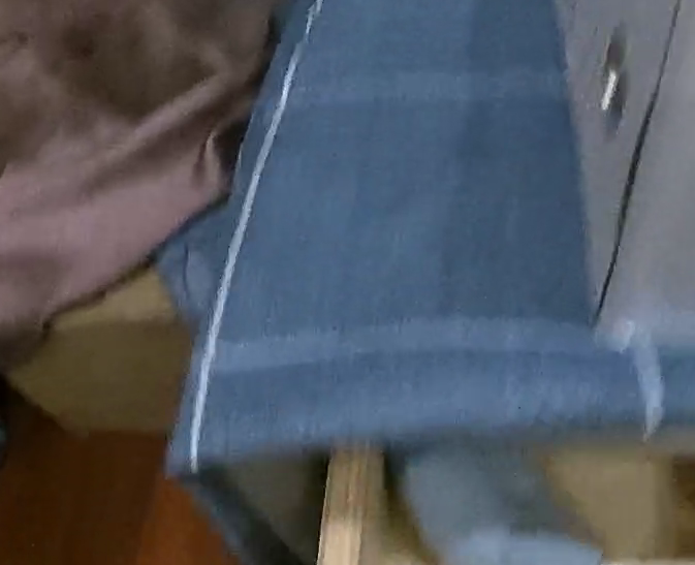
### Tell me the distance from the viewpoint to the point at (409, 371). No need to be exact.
17 cm

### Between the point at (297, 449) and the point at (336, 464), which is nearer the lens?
The point at (297, 449)

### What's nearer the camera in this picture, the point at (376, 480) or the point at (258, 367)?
The point at (258, 367)

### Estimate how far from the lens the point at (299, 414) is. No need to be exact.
17 cm

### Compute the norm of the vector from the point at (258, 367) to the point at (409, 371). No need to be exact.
5 cm

